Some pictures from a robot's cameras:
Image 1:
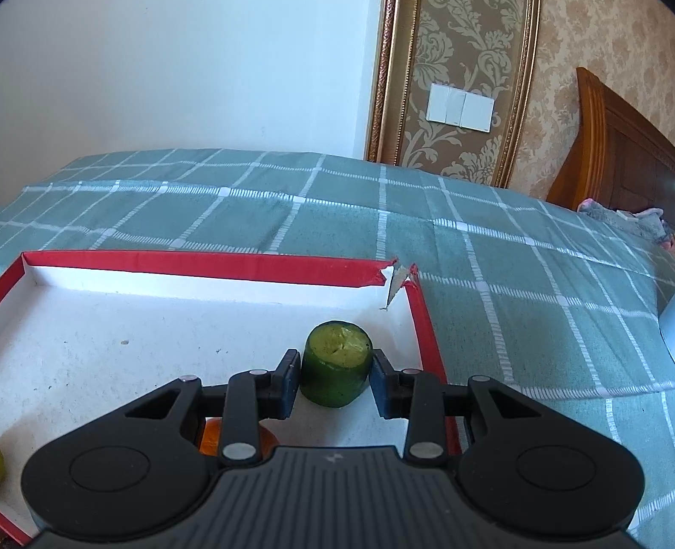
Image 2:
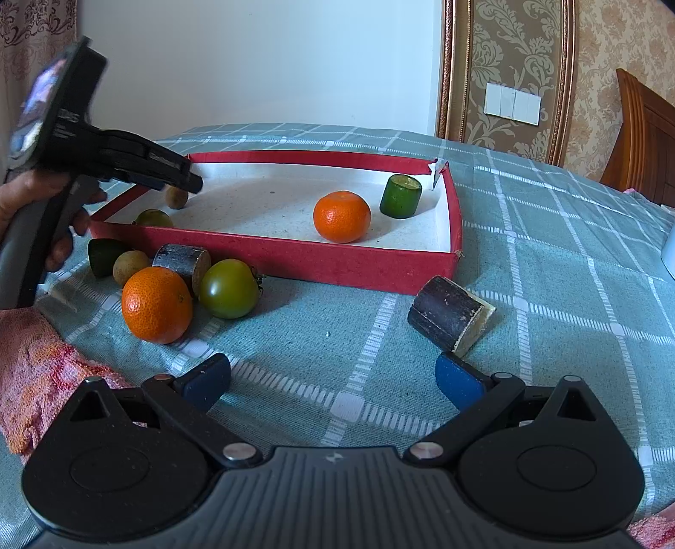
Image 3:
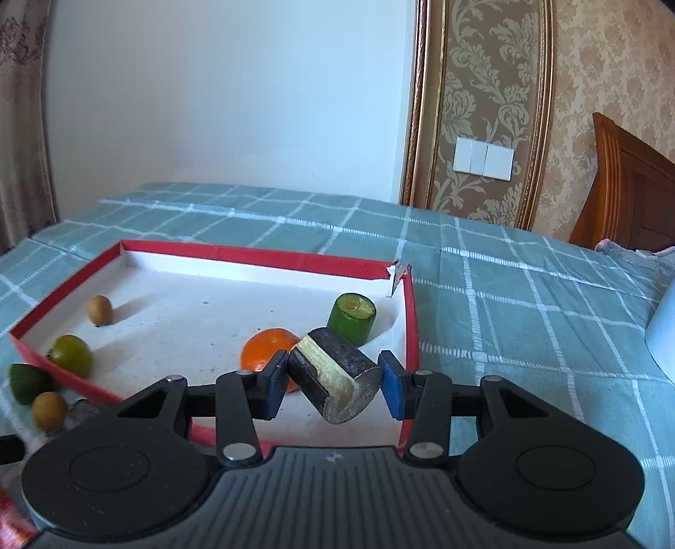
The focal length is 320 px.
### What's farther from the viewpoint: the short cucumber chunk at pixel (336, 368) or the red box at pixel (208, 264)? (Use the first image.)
The red box

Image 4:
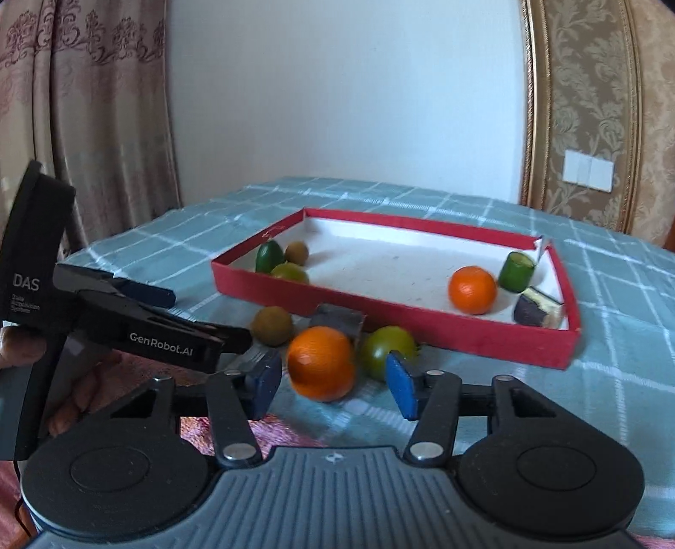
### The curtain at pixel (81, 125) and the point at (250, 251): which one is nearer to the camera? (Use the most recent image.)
The point at (250, 251)

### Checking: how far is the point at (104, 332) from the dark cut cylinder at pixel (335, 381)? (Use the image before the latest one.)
Approx. 23.0 centimeters

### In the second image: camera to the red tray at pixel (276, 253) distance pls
Approx. 19.6 centimeters

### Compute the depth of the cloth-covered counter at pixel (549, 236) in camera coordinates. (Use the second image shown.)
Approx. 27.4 centimeters

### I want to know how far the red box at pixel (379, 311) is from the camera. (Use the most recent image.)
Approx. 22.0 centimeters

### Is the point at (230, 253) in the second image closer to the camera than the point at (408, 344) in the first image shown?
No

